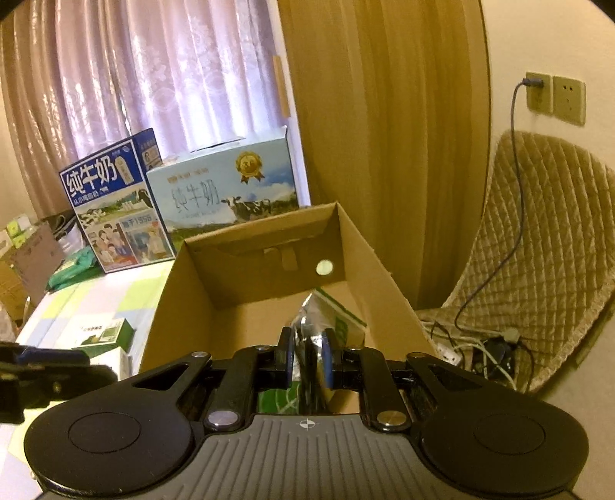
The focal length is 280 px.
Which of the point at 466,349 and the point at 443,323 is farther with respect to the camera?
the point at 443,323

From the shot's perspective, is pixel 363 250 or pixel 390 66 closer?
pixel 363 250

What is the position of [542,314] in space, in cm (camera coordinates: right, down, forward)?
(47.5, 9.6, 43.1)

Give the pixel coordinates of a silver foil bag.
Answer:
(308, 312)

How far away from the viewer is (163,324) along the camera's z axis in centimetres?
25.1

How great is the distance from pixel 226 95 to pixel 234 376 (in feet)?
4.749

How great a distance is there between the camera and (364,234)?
0.740 metres

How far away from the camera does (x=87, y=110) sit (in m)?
1.065

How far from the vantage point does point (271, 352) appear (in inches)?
3.95

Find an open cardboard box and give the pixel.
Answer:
(173, 308)

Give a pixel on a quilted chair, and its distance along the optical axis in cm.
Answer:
[538, 250], 44.2 cm

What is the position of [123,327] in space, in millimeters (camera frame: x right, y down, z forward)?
(-294, 98, 389)

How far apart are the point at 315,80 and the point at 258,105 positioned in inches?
32.47

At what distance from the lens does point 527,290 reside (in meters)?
0.482

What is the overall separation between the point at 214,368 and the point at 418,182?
27.67 inches

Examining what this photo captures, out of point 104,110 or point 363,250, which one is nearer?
point 363,250

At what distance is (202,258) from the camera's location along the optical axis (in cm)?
37.2

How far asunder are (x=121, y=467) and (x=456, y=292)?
2.830 feet

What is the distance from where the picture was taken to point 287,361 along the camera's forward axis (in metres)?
0.098

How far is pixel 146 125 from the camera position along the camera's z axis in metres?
1.201
